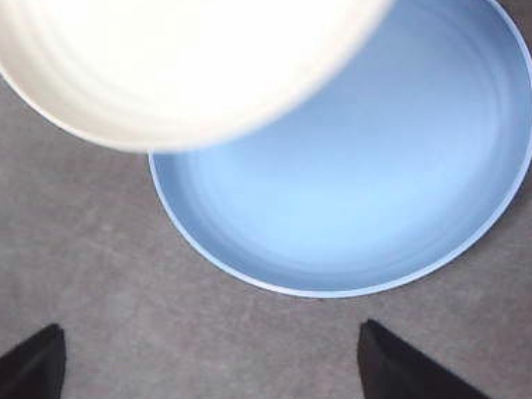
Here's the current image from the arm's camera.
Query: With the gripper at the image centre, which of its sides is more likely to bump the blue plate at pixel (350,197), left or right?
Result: right
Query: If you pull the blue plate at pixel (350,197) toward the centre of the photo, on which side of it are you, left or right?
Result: left
